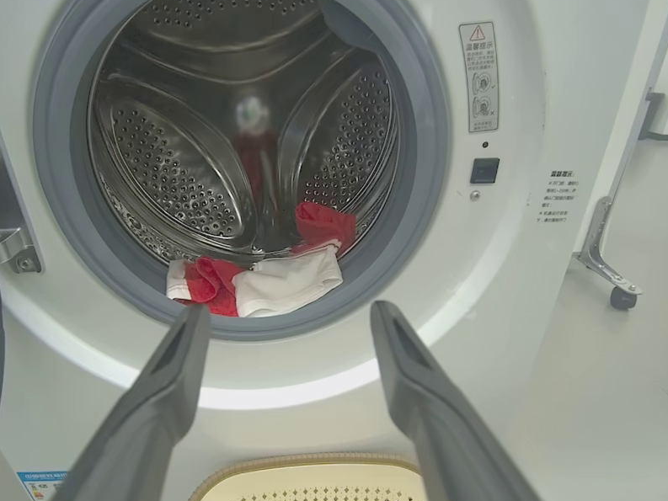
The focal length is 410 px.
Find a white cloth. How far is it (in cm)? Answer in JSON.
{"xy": [284, 282], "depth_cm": 42.1}
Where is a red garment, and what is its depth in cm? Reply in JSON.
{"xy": [209, 274], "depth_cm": 41.8}
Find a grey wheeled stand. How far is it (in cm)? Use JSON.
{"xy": [624, 293], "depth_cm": 96.0}
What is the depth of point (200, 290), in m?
0.409
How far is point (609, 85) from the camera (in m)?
0.306
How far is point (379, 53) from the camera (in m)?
0.335
